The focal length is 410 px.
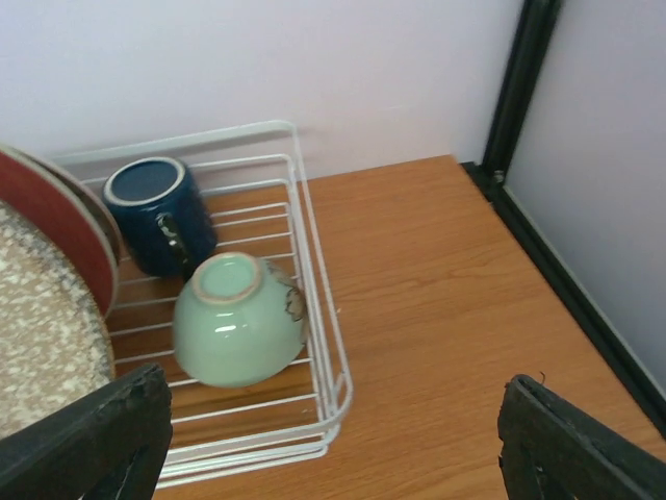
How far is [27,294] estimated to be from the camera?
224 millimetres

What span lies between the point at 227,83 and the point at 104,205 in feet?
0.583

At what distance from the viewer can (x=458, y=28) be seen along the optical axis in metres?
0.431

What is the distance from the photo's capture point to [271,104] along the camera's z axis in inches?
17.70

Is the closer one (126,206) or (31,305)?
(31,305)

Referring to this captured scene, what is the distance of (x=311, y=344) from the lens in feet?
1.176

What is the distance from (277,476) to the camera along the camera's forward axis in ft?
0.960

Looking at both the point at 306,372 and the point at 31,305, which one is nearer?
the point at 31,305

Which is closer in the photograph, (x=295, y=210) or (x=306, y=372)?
(x=306, y=372)

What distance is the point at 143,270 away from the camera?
1.311 ft

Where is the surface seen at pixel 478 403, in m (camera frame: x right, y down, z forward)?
(0.115, 0.123, 0.320)

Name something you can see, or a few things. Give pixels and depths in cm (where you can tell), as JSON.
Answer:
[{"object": "rack", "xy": [317, 302]}, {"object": "green cup", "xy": [237, 318], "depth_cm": 29.6}, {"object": "red-rimmed plate", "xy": [62, 234], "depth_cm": 27.7}, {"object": "mug", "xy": [156, 214], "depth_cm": 34.8}, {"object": "speckled plate", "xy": [36, 333], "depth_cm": 23.4}]

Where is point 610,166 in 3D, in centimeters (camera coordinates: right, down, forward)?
(26.3, -7.7, 38.2)

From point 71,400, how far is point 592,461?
27.4 cm

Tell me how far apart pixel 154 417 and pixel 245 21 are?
393 millimetres

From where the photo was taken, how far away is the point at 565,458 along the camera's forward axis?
6.9cm

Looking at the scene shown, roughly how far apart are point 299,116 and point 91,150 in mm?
234

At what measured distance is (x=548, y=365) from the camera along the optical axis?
1.112 ft
